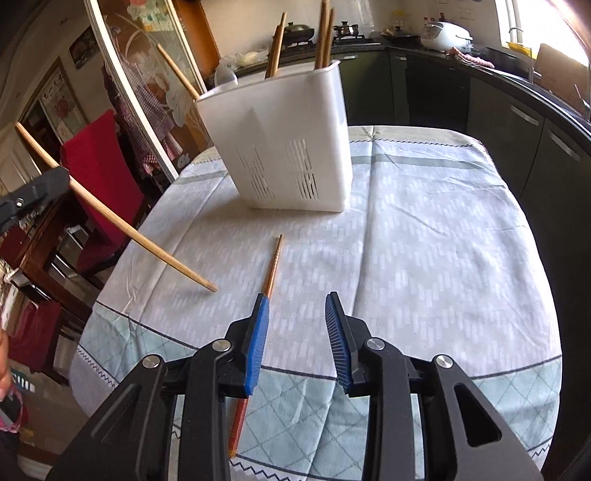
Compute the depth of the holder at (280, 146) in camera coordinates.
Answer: 0.208 m.
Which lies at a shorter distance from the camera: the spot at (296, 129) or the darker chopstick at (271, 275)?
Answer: The spot at (296, 129).
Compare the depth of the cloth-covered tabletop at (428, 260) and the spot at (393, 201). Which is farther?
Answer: The spot at (393, 201).
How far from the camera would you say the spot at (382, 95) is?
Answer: 1.399 m.
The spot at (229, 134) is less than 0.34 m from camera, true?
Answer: Yes.
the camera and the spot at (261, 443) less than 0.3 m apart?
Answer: Yes.
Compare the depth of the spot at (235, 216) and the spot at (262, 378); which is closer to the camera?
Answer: The spot at (262, 378).
